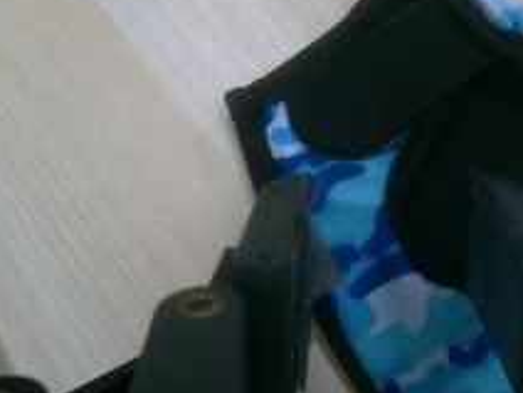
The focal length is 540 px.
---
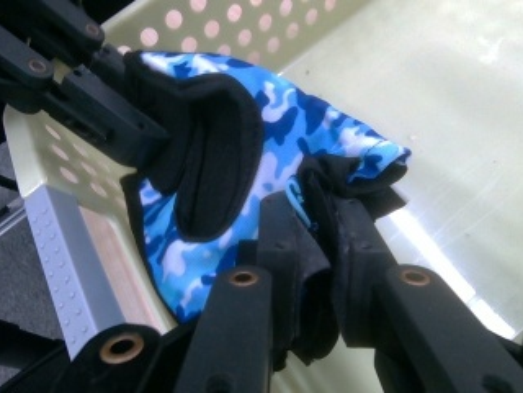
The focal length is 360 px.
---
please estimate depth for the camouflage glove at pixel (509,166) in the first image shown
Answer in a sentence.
The camouflage glove at pixel (509,166) in the first image shown lies at roughly 4.2 in from the camera.
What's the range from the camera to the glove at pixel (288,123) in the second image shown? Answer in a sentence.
The estimated depth of the glove at pixel (288,123) in the second image shown from the camera is 3.7 in.
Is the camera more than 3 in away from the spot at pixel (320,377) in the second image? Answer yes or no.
yes
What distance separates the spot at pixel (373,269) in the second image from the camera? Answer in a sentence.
The z-distance from the camera to the spot at pixel (373,269) in the second image is 2.8 in.
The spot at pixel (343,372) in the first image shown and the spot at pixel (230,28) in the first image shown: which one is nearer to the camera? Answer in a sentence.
The spot at pixel (343,372) in the first image shown and the spot at pixel (230,28) in the first image shown differ in depth, and the closer of them is the spot at pixel (343,372) in the first image shown.
